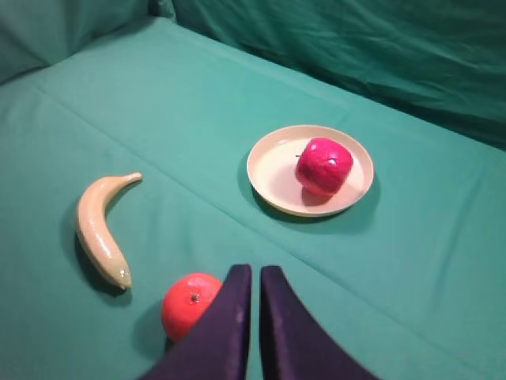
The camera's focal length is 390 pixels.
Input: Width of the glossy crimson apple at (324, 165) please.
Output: ~0.067 m.
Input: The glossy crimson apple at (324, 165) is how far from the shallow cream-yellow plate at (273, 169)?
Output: ~0.110 m.
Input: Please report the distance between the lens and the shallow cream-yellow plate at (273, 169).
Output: ~0.594 m.
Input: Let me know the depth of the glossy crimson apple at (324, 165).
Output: ~0.502 m.
